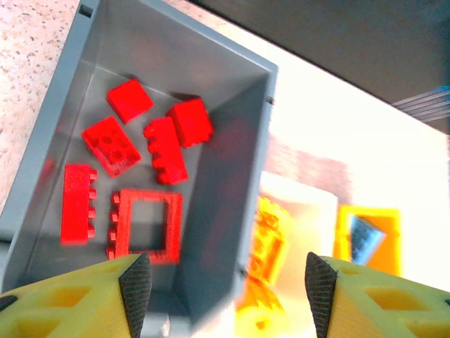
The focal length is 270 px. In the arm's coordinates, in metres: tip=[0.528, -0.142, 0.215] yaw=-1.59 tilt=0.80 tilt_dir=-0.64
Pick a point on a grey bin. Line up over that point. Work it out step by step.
Grey bin: pixel (121, 40)
Where the gripper would land: (129, 232)
Offset right in the image ≈ -0.021 m
Offset up in the image ≈ 0.157 m
Image right, in the arm's axes = (cos(yaw), sin(yaw)) = (cos(-1.59), sin(-1.59)) = (-0.019, -1.000)
Image up, in the arm's axes = (-sin(yaw), cos(yaw)) = (1.000, -0.019)
Move = offset right × image right + offset up × image up = -0.021 × (-0.019, -1.000) + 0.157 × (1.000, -0.019) = (0.157, 0.018) m
New position = tip + move = (0.528, -0.142) + (0.157, 0.018) = (0.685, -0.124) m
Distance to move = √(0.157² + 0.018²) = 0.158 m
Lined up already (within 0.02 m)? 0.158 ≥ 0.02, so no
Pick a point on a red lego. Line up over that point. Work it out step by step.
Red lego: pixel (105, 137)
Where the gripper would land: (129, 232)
Offset right in the image ≈ -0.024 m
Offset up in the image ≈ 0.084 m
Image right, in the arm's axes = (cos(yaw), sin(yaw)) = (cos(-1.59), sin(-1.59)) = (-0.019, -1.000)
Image up, in the arm's axes = (-sin(yaw), cos(yaw)) = (1.000, -0.019)
Move = offset right × image right + offset up × image up = -0.024 × (-0.019, -1.000) + 0.084 × (1.000, -0.019) = (0.084, 0.022) m
New position = tip + move = (0.528, -0.142) + (0.084, 0.022) = (0.612, -0.120) m
Distance to move = √(0.084² + 0.022²) = 0.087 m
Lined up already (within 0.02 m)? 0.087 ≥ 0.02, so no
